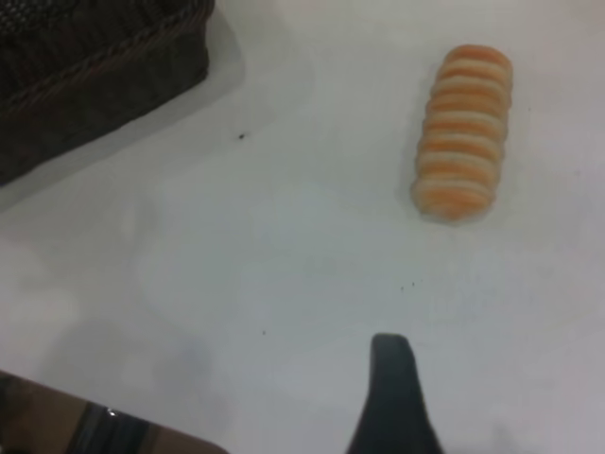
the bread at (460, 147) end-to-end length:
5.5 inches.
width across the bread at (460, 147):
2.4 inches.
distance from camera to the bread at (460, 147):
16.8 inches.
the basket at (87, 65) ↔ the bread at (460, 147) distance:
11.1 inches.
